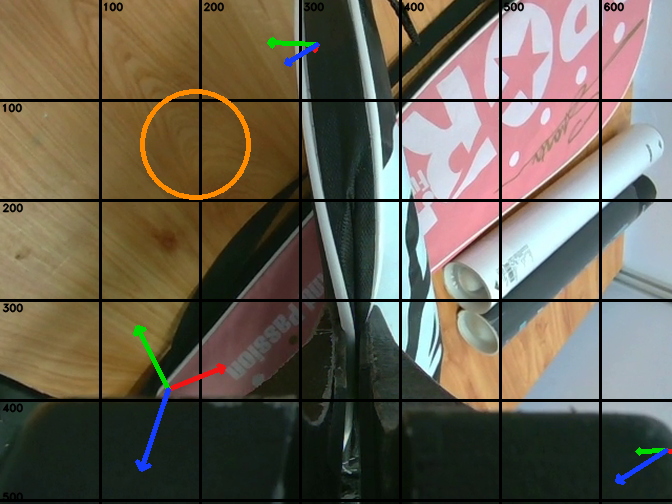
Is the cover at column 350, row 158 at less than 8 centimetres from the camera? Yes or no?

no

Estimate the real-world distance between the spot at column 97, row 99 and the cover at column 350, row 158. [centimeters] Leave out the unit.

18

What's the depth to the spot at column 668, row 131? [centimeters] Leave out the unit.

65

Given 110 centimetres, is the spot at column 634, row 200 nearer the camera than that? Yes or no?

yes

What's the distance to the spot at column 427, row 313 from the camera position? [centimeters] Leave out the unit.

19

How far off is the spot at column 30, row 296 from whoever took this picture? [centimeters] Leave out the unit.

25

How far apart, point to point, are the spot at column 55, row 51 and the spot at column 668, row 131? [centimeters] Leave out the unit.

77

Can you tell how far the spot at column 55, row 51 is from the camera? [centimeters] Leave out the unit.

22

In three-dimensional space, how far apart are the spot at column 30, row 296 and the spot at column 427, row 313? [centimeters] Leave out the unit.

22

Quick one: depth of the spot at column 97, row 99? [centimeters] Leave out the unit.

24

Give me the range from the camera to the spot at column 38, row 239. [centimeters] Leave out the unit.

25

